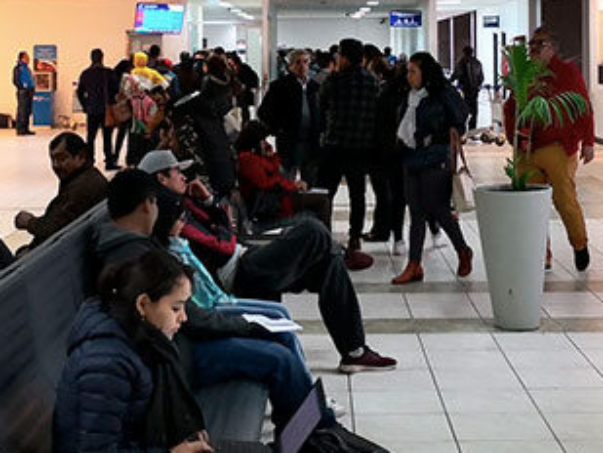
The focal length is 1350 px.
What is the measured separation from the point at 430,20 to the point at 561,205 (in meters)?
22.4

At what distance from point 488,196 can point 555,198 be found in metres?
1.82

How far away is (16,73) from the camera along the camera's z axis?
27.9 meters

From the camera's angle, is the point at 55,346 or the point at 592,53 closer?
the point at 55,346

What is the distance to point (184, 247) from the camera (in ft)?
18.3

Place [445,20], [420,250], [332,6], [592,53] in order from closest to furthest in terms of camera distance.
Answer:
1. [420,250]
2. [592,53]
3. [332,6]
4. [445,20]

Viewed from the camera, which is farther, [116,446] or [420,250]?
[420,250]

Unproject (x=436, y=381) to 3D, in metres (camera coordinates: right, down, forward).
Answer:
(0.66, 0.75, 6.59)

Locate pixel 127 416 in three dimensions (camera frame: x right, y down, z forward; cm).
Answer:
(-45, 49, 351)

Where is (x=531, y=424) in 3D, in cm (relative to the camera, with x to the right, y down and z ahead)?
(99, 85, 582)

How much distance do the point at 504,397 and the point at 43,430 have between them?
2779 millimetres

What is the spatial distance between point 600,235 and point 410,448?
265 inches

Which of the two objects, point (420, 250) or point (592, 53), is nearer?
point (420, 250)

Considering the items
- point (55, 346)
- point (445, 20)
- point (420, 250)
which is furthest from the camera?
point (445, 20)

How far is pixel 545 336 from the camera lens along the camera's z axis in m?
7.63

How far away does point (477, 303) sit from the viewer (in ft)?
28.3

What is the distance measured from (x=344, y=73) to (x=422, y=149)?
106 centimetres

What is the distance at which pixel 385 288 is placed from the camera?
30.4ft

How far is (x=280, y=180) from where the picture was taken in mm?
9500

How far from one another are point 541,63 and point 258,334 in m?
4.22

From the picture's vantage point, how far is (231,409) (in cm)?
445

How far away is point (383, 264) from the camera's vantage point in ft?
34.2

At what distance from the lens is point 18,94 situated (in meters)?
28.0
